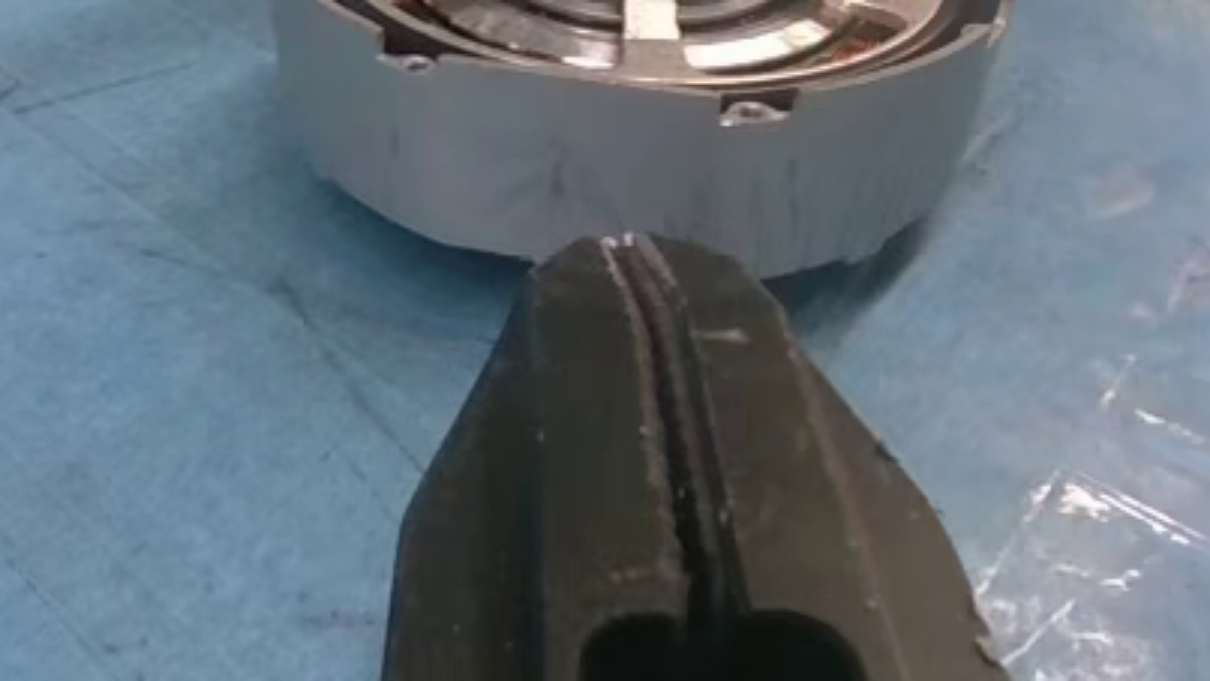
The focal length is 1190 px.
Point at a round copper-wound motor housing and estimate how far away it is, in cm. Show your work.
Pixel: (698, 28)
Edge pixels: (273, 7), (989, 60)
Size in pixels = sqrt((989 - 273)**2 + (60 - 7)**2) = 718 px
True size ~ 8.0 cm
Depth = focal length * true size / size in pixels = 1190 * 8.0 / 718 = 13.3 cm
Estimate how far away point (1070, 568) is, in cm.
11.6
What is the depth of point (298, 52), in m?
0.135
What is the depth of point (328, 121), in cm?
13.4
